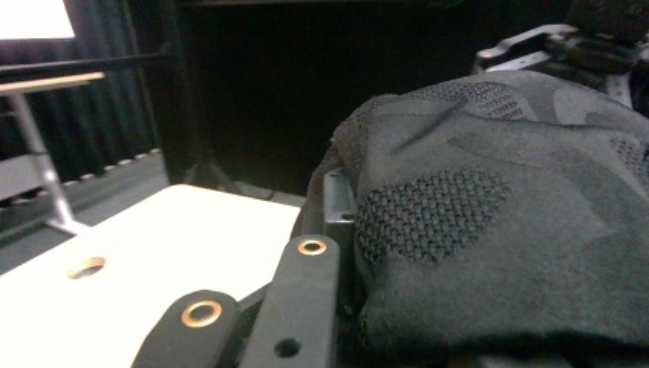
distance the point seen at (496,207) and point (357,77)
Give it in mm.
Answer:
1113 mm
between point (3,235) and point (216,241) which is further from camera
Answer:
point (3,235)
In terms of distance to the camera, which is greater: the point seen at (496,207) or point (195,115)?
Answer:
point (195,115)
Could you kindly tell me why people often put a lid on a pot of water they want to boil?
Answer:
The lid traps heat and steam, so the water boils sooner.
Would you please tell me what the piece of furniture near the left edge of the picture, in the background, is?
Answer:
It appears to be a table with a light wooden top and a metal leg.
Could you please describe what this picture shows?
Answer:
A dark grey, camouflage-patterned fabric item with mesh-like textured patches fills the right side, next to dark mechanical gripper parts with brass-coloured rings, with a pale flat surface and a dark backdrop behind them.
